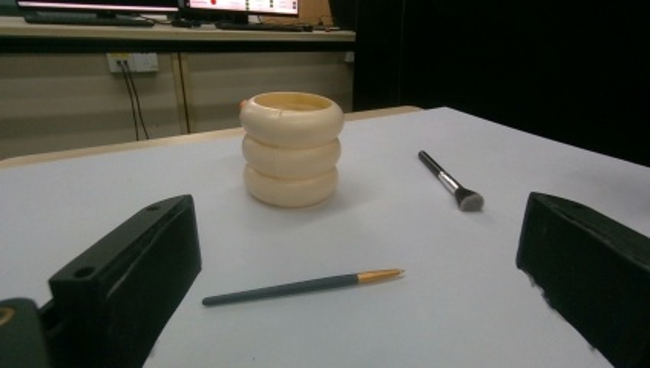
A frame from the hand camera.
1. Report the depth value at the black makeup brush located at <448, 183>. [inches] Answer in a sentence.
Looking through the camera, the black makeup brush located at <448, 183> is about 15.7 in away.
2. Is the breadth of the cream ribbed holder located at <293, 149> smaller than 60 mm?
No
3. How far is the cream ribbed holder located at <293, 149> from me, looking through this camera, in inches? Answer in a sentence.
In camera coordinates, the cream ribbed holder located at <293, 149> has a depth of 12.2 in.
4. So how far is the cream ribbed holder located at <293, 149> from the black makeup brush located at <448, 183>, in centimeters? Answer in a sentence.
Measured point to point, the cream ribbed holder located at <293, 149> and the black makeup brush located at <448, 183> are 20.0 cm apart.
